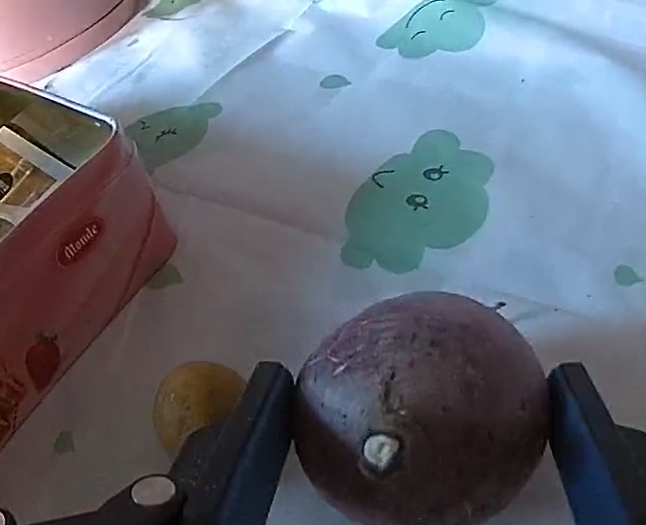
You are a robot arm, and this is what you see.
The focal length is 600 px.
<question>Which has more distance from the camera: pixel <22, 50> or pixel <81, 289>?</question>
<answer>pixel <22, 50></answer>
<question>camera to pixel <388, 255> distance pls
Use cm. No need to be exact.</question>
<answer>roughly 18 cm</answer>
<question>What's the depth to pixel <422, 321>? Use cm. No need to be exact.</question>
<answer>roughly 11 cm</answer>
<question>Determine whether pixel <203, 110> or pixel <105, 76> is closer to the camera.</question>
<answer>pixel <203, 110></answer>
<question>Is the camera more than 41 cm away from pixel <89, 278>?</question>
<answer>nope</answer>
<question>What distance separates pixel <81, 289> from pixel <388, 255>? Use cm. No need to be exact.</question>
<answer>roughly 9 cm</answer>
